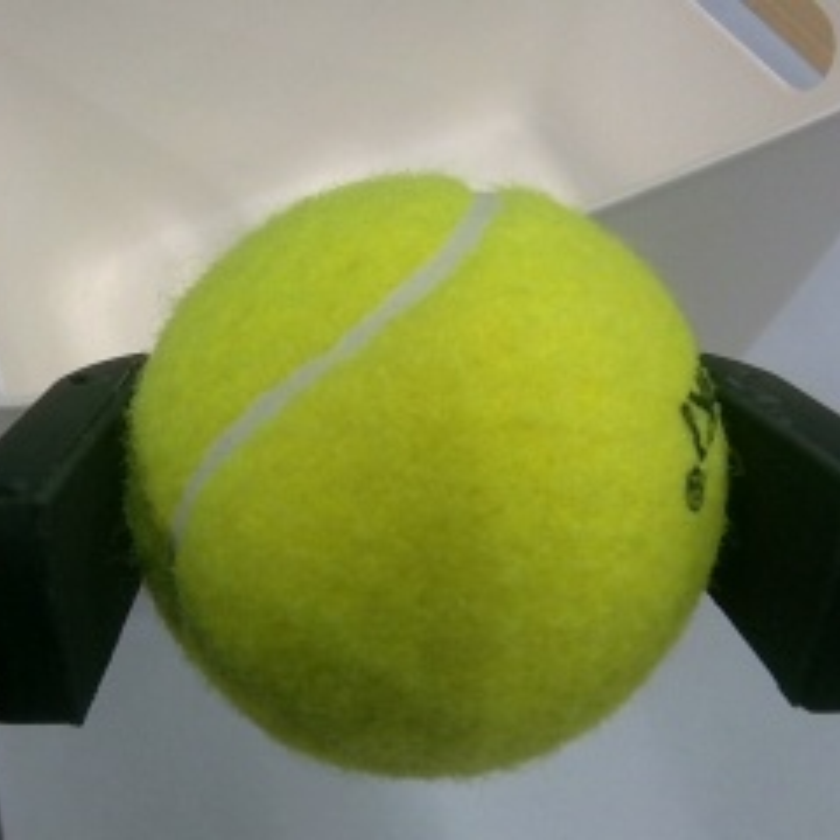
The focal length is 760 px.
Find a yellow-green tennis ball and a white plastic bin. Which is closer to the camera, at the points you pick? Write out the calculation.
Yellow-green tennis ball: pixel (425, 435), depth ~ 7.0 cm
White plastic bin: pixel (113, 124), depth ~ 28.5 cm
Compare the depths: 7.0 < 28.5
Closer to the camera: yellow-green tennis ball
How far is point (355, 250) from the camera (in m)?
0.077
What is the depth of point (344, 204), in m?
0.083
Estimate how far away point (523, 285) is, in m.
0.074
